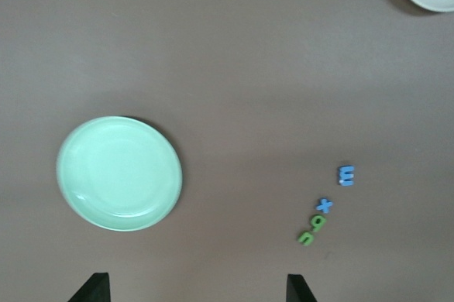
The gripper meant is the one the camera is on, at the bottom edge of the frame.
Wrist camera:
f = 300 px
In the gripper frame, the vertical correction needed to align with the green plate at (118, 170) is 4 cm up.
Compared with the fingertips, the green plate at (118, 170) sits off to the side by 16 cm to the left.
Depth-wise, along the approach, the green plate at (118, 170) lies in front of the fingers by 36 cm.
